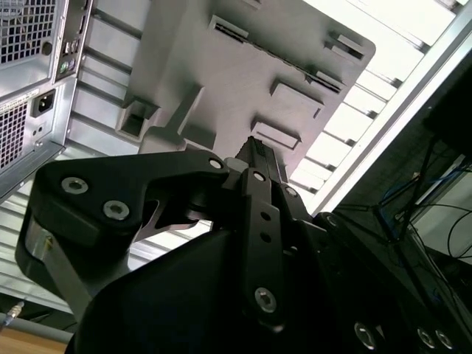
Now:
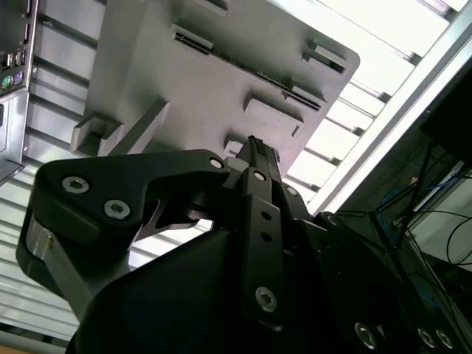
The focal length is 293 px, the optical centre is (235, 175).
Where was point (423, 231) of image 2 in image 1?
[425, 224]
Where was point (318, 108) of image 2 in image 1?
[338, 90]
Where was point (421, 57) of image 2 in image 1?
[430, 46]
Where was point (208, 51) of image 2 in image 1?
[244, 40]
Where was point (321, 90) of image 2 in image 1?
[341, 75]
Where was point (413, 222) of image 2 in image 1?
[415, 216]
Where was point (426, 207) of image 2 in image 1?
[428, 201]
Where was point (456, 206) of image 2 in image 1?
[457, 200]
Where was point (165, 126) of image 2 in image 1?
[198, 109]
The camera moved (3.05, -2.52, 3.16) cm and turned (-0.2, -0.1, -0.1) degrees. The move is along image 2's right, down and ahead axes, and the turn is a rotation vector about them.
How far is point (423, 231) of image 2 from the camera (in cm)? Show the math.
Match in image 1: (425, 224)
Lens distortion: small
Corrected for the turn = (425, 224) rotated by (0.2, 0.1, 0.1) degrees = (426, 223)
Disparity in y = 223 - 231 = -8 px, too small to triangulate
Estimated depth: about 126.0 cm
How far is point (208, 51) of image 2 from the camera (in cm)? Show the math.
Match in image 1: (244, 40)
Lens distortion: small
Corrected for the turn = (244, 40) rotated by (0.2, 0.1, 0.1) degrees = (245, 39)
Disparity in x = 245 - 208 = 37 px
Pixels from centre = 245 - 235 = 10 px
Depth = (focal length * move right - pixels from centre * move ahead) / disparity = (293 * 3.05 - 10 * 3.16) / 37 = (893.65 - 31.6) / 37 = 862.05 / 37 = 23.3 cm
